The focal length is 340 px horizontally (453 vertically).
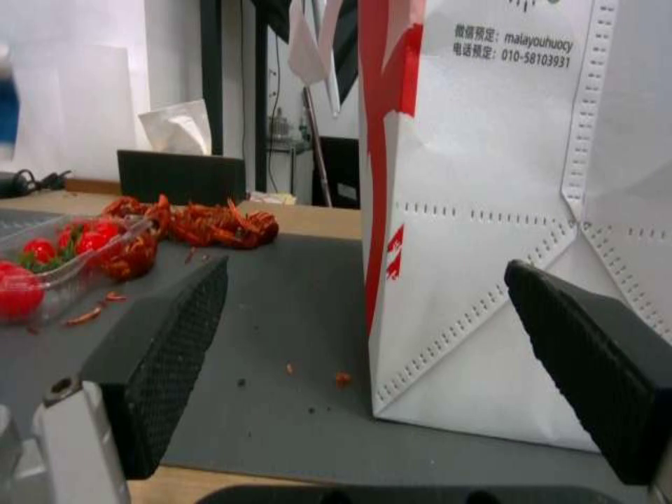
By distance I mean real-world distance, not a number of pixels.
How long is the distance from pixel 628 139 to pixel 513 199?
0.056 m

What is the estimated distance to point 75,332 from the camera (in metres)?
0.278

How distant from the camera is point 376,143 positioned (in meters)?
0.213

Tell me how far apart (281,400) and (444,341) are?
105 millimetres

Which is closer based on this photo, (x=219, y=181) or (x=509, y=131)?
(x=509, y=131)

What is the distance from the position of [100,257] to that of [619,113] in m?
0.402

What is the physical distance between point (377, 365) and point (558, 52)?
5.82 inches

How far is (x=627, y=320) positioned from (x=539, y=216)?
0.097 meters

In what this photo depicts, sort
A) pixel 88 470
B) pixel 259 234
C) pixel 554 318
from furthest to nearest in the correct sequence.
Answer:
pixel 259 234
pixel 554 318
pixel 88 470

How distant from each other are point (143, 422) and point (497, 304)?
6.50 inches

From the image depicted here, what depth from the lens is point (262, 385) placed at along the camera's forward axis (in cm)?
22.9

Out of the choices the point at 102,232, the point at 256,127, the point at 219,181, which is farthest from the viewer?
the point at 256,127

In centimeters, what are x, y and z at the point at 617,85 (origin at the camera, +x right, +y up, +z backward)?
(13.1, 5.9, -16.0)

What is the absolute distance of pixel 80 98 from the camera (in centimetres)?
72.6

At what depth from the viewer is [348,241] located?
53.0 centimetres

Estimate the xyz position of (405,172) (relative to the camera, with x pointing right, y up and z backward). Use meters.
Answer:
(0.034, 0.030, -0.172)

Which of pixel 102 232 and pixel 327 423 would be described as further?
pixel 102 232

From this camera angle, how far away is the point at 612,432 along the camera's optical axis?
78mm

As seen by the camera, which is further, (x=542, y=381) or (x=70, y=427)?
(x=542, y=381)

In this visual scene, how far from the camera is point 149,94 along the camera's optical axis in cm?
76.6

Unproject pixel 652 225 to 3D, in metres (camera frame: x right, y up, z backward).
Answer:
(0.156, 0.010, -0.169)

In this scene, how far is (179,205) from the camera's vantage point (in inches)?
27.50

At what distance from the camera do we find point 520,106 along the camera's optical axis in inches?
6.48
